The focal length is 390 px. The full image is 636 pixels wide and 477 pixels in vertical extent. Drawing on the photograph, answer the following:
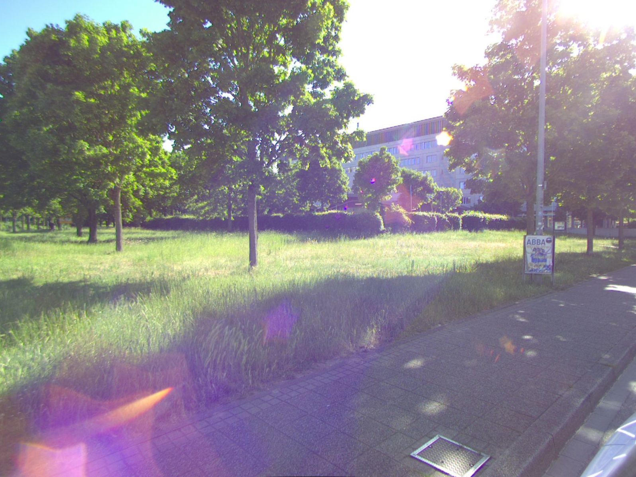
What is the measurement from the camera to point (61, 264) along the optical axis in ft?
39.3

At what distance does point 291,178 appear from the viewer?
1808 inches

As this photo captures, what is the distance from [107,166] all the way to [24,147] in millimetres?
3093

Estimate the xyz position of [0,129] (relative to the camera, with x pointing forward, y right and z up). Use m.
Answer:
(21.64, -17.65, 5.82)

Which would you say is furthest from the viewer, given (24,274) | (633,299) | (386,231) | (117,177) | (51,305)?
(386,231)

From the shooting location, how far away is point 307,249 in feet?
58.0

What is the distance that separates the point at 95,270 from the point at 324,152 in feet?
23.8

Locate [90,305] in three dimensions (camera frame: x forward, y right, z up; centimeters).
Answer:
(576, -334, -95)

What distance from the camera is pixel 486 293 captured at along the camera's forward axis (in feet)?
23.7

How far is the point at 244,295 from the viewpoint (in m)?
6.52

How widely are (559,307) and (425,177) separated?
35891 millimetres

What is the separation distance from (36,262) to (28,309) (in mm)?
8330

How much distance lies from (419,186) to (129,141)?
31.3 meters

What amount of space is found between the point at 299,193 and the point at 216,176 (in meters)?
30.9

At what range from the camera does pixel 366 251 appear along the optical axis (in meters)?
18.1

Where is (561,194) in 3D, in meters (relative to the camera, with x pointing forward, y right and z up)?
(19.93, 12.23, 2.14)

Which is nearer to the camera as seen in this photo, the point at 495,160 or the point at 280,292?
the point at 280,292

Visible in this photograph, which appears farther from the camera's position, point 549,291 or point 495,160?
point 495,160

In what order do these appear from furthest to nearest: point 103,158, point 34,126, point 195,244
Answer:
point 195,244
point 103,158
point 34,126

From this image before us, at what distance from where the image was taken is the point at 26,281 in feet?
28.1

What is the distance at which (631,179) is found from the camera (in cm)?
1991

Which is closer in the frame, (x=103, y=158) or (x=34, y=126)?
(x=34, y=126)

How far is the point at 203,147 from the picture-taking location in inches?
448
